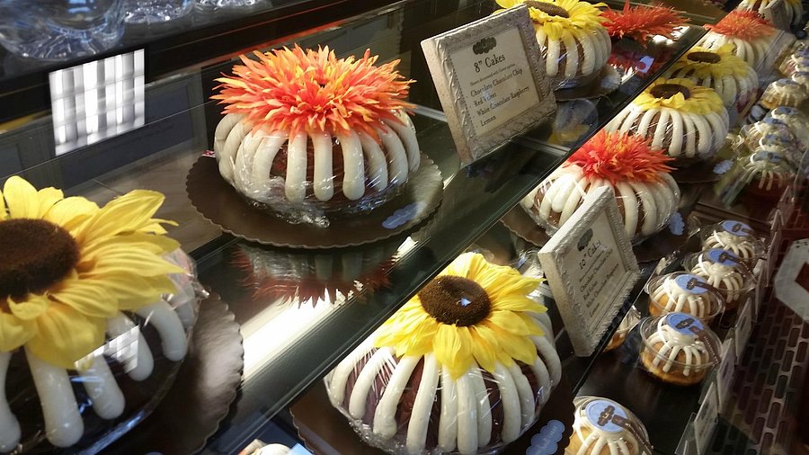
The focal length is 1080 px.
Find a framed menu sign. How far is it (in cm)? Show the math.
Pixel: (591, 269)
Edge pixels: (582, 355), (600, 188)
Span in the image = sqrt((600 - 582)^2 + (355 - 188)^2) = 168 px
Physical span: about 18.7 cm
Depth = focal length * physical span / span in the image = 1080 * 18.7 / 168 = 120.2 cm
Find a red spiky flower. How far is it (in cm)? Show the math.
Pixel: (315, 92)
Edge pixels: (217, 88), (406, 95)
Span in the image = sqrt((406 - 217)^2 + (95 - 88)^2) = 189 px
Physical span: about 16.2 cm
Depth = focal length * physical span / span in the image = 1080 * 16.2 / 189 = 92.6 cm
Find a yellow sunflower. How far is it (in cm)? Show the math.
Pixel: (468, 317)
Edge pixels: (378, 332), (544, 307)
Span in the image = sqrt((544 - 378)^2 + (332 - 307)^2) = 168 px
Physical span: about 15.4 cm
Depth = focal length * physical span / span in the image = 1080 * 15.4 / 168 = 99.0 cm
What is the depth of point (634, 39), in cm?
149.8
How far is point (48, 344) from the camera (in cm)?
67.4
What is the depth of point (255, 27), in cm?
103.2
